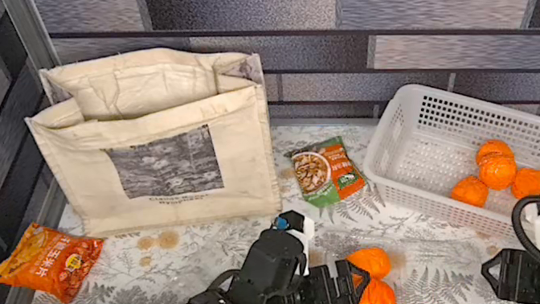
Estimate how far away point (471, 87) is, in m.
1.22
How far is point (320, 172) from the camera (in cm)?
113.1
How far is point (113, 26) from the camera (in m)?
1.09
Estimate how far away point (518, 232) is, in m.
0.64
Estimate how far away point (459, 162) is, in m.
1.17
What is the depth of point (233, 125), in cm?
93.2
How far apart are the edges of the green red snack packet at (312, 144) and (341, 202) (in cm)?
13.1
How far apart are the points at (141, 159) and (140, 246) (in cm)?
19.5
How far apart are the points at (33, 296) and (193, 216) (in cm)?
29.6
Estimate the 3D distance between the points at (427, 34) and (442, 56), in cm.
7.5
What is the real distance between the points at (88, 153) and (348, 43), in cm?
52.1
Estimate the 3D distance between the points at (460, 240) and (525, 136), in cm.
25.0
